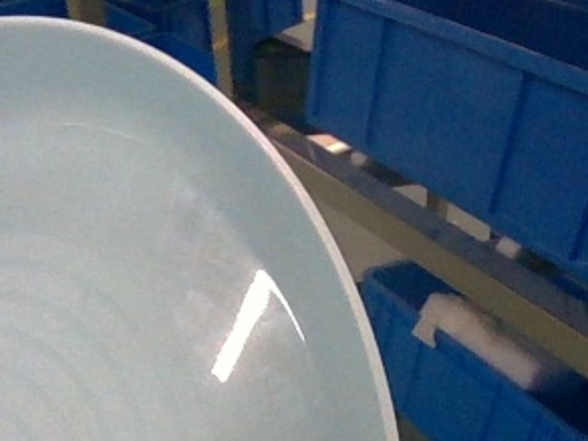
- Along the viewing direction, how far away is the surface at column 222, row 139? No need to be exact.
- 12 cm.
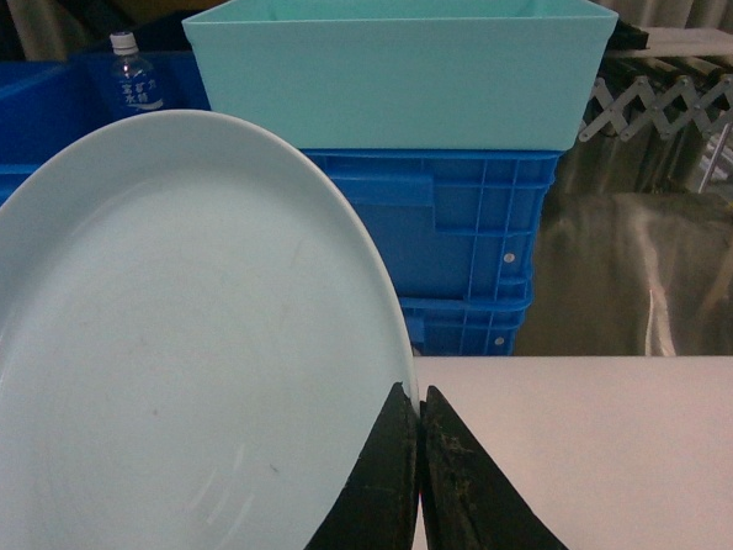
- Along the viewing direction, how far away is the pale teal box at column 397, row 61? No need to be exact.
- 37 cm.
